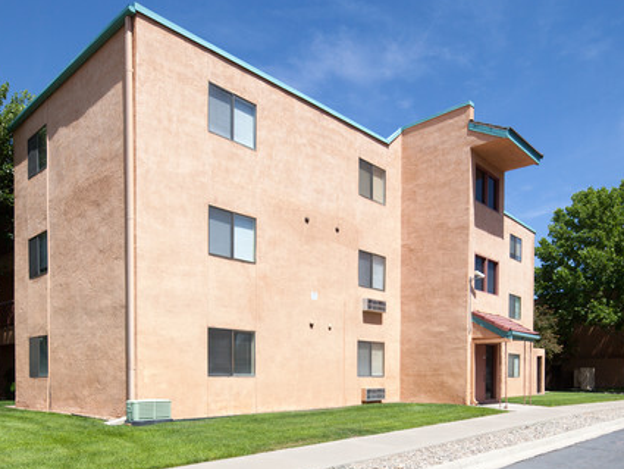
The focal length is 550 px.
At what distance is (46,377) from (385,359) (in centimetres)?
1159

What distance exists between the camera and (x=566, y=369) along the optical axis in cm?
4244

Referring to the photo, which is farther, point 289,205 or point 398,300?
point 398,300

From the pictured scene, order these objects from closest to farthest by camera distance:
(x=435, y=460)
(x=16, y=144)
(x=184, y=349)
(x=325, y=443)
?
(x=435, y=460)
(x=325, y=443)
(x=184, y=349)
(x=16, y=144)

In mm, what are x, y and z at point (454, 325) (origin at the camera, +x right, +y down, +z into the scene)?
(5228, 3354, 19882)

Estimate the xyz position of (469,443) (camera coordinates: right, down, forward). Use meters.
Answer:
(3.04, 4.03, 10.29)

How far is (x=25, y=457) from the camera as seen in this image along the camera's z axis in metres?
8.23

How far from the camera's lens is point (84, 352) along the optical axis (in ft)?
47.5

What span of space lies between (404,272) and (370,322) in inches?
112

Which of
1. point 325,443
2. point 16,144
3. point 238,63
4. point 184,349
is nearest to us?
point 325,443

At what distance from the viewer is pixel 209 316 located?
47.4ft

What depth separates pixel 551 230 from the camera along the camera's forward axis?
39091mm

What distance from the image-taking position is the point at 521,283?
27986 mm

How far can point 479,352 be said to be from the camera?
72.5 feet

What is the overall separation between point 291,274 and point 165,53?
7.07 m

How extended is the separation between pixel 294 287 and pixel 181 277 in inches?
165

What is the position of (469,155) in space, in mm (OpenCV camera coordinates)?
(5849, -2907, 20704)

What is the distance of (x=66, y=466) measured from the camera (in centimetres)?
767

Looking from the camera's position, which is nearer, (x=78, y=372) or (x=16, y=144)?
(x=78, y=372)

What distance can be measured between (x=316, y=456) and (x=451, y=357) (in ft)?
40.1

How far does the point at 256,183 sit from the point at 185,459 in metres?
9.48

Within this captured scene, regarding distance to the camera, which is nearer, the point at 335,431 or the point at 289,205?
the point at 335,431

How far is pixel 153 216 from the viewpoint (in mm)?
13604
